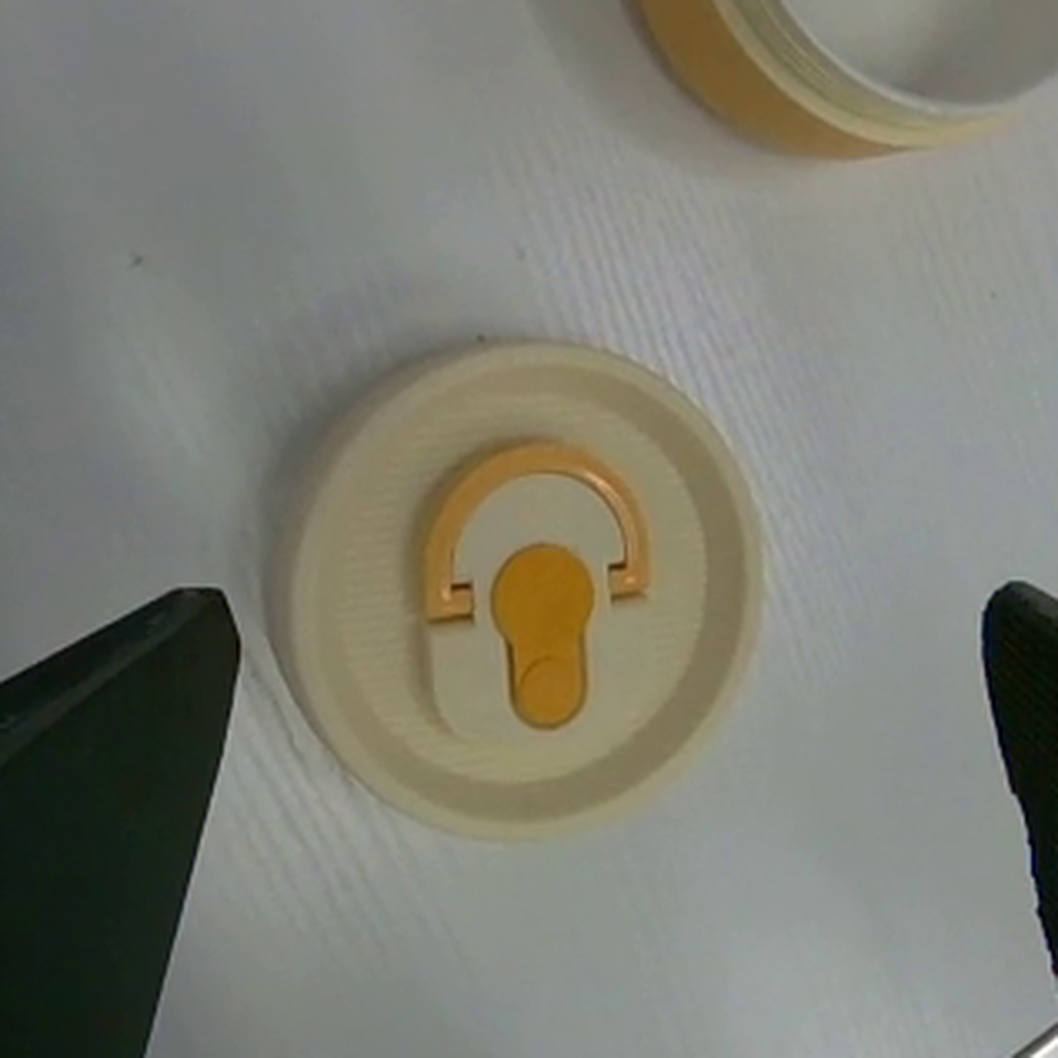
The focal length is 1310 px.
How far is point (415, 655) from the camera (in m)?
0.290
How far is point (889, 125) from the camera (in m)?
0.295
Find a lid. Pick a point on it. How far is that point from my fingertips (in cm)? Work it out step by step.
Where the fingertips would meet: pixel (595, 621), depth ≈ 14.9 cm
Lid: pixel (522, 565), depth ≈ 29.4 cm
Ahead = object depth - fingertip depth = 29.4 - 14.9 = 14.5 cm
Right of the fingertips ≈ -1.6 cm
Down from the fingertips ≈ 0.6 cm
Total distance = √(ahead² + right² + down²) = √(14.5² + (-1.6)² + 0.6²) = 14.6 cm
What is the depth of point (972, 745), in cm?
36.7
